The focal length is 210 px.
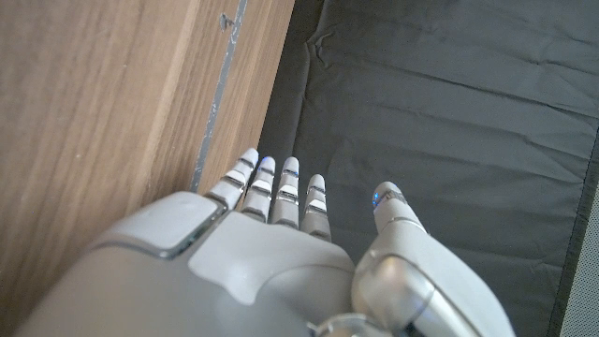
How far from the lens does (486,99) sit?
1.665 feet

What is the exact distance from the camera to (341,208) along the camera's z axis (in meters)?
0.50

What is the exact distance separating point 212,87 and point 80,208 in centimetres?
15.5

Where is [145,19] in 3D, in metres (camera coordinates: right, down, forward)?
(-0.095, -0.087, 0.126)

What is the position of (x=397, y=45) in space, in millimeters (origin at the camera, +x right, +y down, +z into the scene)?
(231, -295, 509)

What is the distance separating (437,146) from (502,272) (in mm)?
326

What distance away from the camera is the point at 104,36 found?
0.346 feet

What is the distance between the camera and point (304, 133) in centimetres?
50.5

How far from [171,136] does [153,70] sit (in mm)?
52

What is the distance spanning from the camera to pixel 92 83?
0.345ft

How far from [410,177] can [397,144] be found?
80 millimetres

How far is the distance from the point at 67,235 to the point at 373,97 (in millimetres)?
537

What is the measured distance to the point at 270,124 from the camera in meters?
0.51

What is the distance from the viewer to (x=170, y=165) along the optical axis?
0.19 metres

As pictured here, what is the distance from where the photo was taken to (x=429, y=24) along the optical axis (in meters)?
0.51

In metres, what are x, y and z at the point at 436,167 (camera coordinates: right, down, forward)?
(0.325, -0.020, 0.506)

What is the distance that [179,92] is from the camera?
0.570ft

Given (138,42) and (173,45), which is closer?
(138,42)

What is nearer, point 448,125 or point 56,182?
point 56,182

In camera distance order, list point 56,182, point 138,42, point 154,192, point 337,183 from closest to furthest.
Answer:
point 56,182 < point 138,42 < point 154,192 < point 337,183

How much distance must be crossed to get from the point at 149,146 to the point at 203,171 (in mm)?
101

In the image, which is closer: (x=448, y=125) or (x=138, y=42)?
(x=138, y=42)

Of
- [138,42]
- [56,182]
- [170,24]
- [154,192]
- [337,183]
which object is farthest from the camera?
[337,183]
